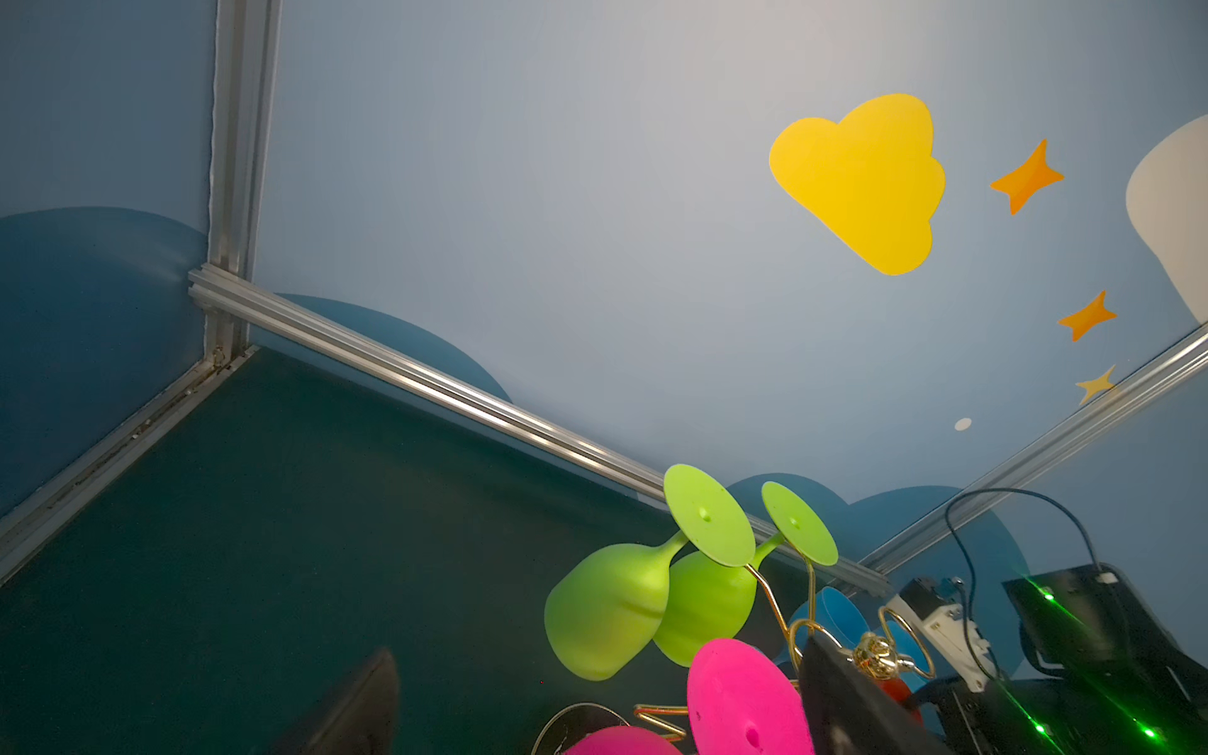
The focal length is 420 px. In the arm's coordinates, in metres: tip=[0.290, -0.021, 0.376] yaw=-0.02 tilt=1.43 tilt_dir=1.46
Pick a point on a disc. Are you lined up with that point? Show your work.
Disc: at (711, 517)
Going straight down, the gripper lands: below the image
Gap right in the image ≈ 0.127 m
Gap up in the image ≈ 0.143 m
Image right, in the arm's axes = (cos(yaw), sin(yaw)) = (cos(-0.02), sin(-0.02)) = (1.000, -0.020)
Image up, in the arm's axes = (-sin(yaw), cos(yaw)) = (0.020, 1.000)
Move = gap right × image right + gap up × image up = 0.127 × (1.000, -0.020) + 0.143 × (0.020, 1.000) = (0.130, 0.140) m
Target = tip + move = (0.290, -0.021) + (0.130, 0.140) = (0.420, 0.119) m
Length of the move = √(0.130² + 0.140²) = 0.191 m
Lined up (within 0.02 m)? 0.191 ≥ 0.02, so no
